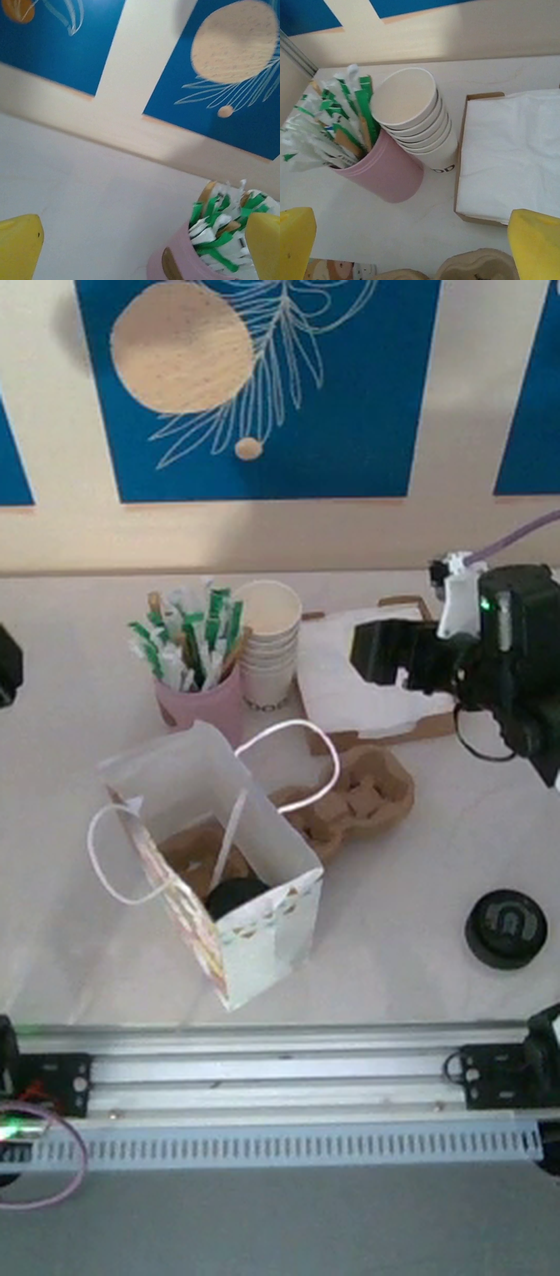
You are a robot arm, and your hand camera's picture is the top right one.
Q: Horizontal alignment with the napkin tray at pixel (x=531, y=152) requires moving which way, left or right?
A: Right
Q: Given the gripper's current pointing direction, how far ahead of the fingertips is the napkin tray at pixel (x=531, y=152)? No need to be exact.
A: 225 mm
